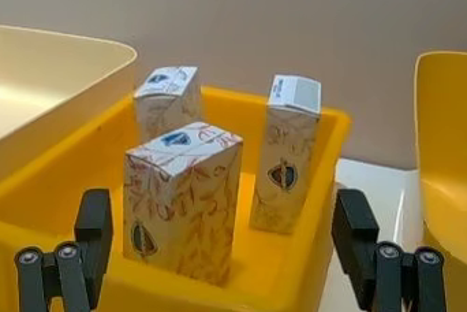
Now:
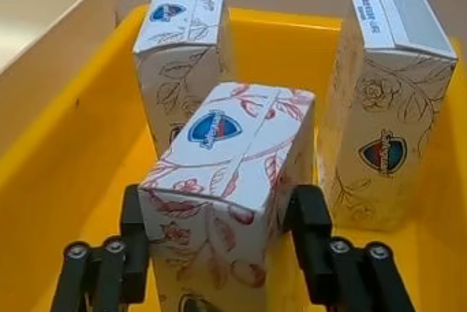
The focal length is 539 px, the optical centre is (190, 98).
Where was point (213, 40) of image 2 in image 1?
[180, 93]
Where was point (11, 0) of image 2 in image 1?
[62, 75]
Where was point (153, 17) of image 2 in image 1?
[150, 80]
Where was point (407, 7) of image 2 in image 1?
[302, 86]
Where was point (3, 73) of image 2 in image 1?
[56, 108]
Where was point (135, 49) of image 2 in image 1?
[135, 96]
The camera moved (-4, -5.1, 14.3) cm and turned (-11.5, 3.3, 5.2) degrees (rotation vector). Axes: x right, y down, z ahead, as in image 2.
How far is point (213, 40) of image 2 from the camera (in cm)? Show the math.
Same point in image 1: (180, 93)
Lens distortion: small
Corrected for the turn = (180, 93) rotated by (11.5, -3.3, -5.2) degrees = (143, -15)
Disparity in x = 143 - 213 = -70 px
Pixels from centre = 143 - 190 = -47 px
Depth = (focal length * move right - pixels from centre * move ahead) / disparity = (539 * (-4) - (-47) * 14.3) / (-70) = (-2156 - (-672.1)) / (-70) = -1483.9 / (-70) = 21.2 cm
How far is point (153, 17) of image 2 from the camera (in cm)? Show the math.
Same point in image 1: (150, 80)
Lens distortion: small
Corrected for the turn = (150, 80) rotated by (11.5, -3.3, -5.2) degrees = (111, -26)
Disparity in y = -26 - 17 = -43 px
Pixels from centre = -26 - 98 = -124 px
Depth = (focal length * move down - pixels from centre * move ahead) / disparity = (539 * (-5.1) - (-124) * 14.3) / (-43) = (-2748.9 - (-1773.2)) / (-43) = -975.7 / (-43) = 22.7 cm
